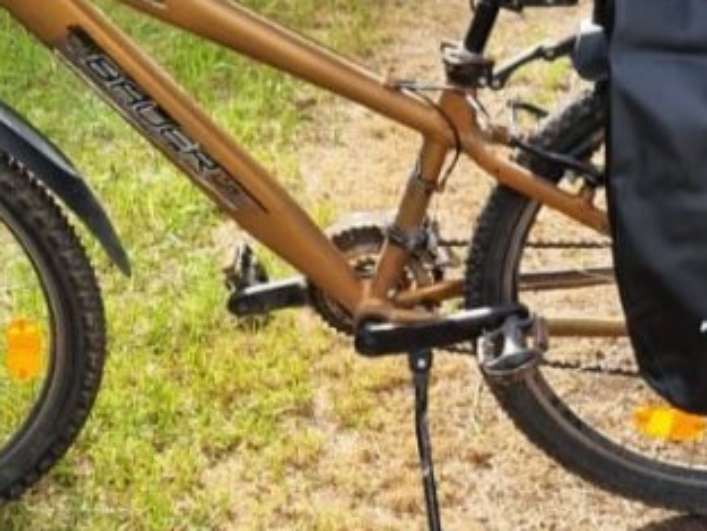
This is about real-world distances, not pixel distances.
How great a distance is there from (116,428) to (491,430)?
2.63 ft

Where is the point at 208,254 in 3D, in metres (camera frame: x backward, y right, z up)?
(-3.90, -0.37, 0.03)

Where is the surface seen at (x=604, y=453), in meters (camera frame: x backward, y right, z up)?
(-3.01, 0.48, -0.36)

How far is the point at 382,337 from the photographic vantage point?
9.36ft

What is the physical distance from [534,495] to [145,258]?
124cm

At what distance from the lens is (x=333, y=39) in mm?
5028

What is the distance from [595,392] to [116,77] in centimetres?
131

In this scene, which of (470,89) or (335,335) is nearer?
(470,89)

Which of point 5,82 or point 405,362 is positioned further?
point 5,82

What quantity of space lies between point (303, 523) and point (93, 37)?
1076mm

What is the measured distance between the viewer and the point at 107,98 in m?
2.68

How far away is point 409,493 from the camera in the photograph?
315cm

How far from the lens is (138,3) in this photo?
8.36ft

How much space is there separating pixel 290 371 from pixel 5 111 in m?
1.05

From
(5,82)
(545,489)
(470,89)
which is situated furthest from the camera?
(5,82)

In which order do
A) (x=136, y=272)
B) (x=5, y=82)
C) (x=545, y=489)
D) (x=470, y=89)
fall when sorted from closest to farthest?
(x=470, y=89)
(x=545, y=489)
(x=136, y=272)
(x=5, y=82)

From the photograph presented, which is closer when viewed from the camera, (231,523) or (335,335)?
(231,523)

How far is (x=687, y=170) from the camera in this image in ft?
8.12

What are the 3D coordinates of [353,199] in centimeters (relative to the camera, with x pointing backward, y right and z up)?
(-415, 0, 18)

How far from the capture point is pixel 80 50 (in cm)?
260

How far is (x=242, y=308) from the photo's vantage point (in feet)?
9.66

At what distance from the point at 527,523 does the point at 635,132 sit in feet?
3.11

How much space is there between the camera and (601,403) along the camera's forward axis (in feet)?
10.9
